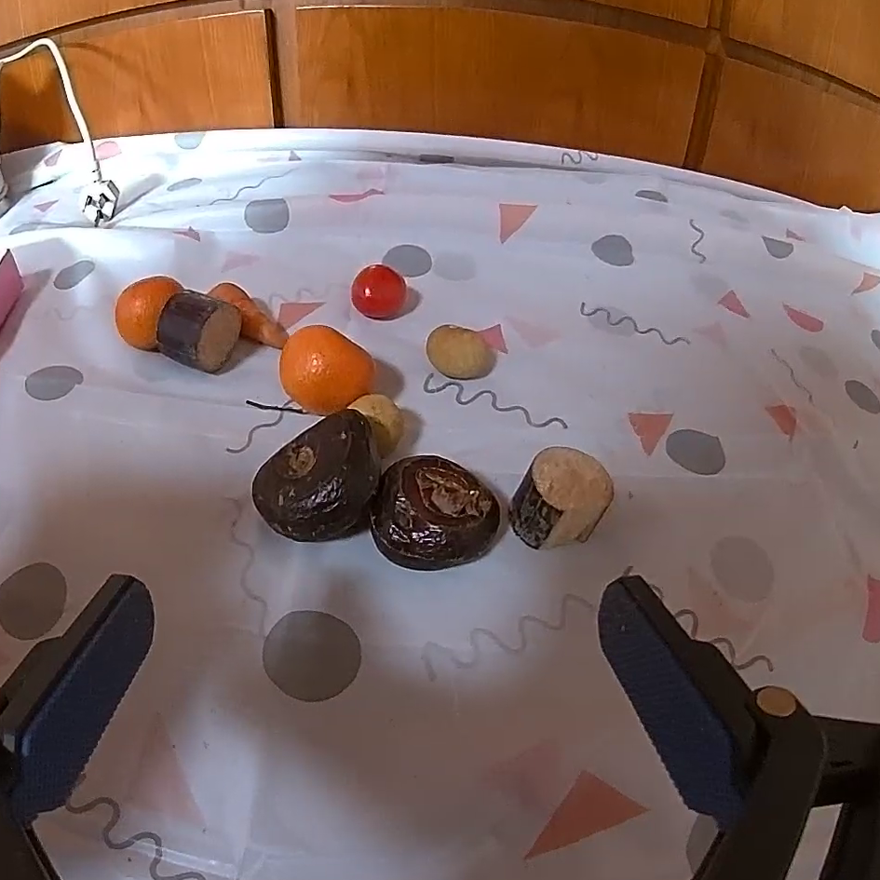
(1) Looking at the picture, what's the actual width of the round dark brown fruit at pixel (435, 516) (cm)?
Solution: 4.2
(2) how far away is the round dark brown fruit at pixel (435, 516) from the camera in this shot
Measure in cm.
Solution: 18.3
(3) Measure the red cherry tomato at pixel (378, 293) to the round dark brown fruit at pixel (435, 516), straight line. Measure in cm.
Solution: 14.5
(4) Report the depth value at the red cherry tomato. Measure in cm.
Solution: 29.1
